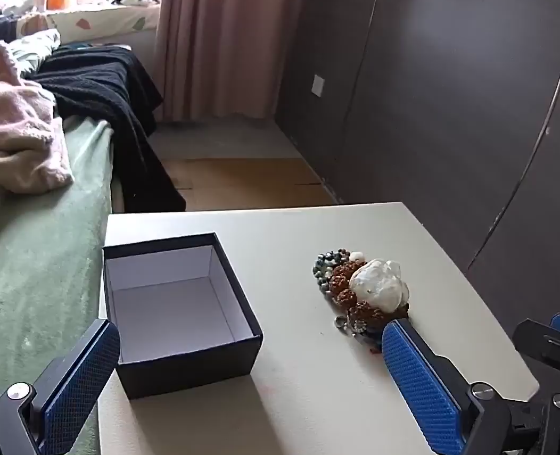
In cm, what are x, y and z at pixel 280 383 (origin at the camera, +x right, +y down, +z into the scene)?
(0.2, 12.7, 24.5)

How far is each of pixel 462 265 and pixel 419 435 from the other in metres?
0.643

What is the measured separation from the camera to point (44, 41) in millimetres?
878

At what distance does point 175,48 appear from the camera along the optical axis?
1.299m

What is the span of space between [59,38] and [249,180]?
42.82 inches

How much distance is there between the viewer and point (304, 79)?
4.779 ft

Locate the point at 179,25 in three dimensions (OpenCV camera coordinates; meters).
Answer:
(-0.436, -0.919, 1.230)

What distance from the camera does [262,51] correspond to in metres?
1.459

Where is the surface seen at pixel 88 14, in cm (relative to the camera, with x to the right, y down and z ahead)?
(-89.6, -104.1, 112.9)

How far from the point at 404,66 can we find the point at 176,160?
979 millimetres

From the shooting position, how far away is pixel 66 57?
0.824 m

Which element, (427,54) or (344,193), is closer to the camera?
(427,54)

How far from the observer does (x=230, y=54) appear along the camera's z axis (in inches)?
56.50

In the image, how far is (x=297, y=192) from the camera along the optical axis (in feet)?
4.276

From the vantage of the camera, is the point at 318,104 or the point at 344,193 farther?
the point at 318,104

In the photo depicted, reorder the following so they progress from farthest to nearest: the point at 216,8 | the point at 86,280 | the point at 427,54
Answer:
the point at 216,8 → the point at 427,54 → the point at 86,280

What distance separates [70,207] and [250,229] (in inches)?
9.37

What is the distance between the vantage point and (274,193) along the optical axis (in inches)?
50.16

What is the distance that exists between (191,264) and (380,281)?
17.5 centimetres

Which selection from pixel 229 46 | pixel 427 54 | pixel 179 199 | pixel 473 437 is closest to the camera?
pixel 473 437

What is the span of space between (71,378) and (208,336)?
20.3 cm

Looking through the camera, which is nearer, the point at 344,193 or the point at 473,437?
the point at 473,437

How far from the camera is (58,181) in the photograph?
36.7 cm
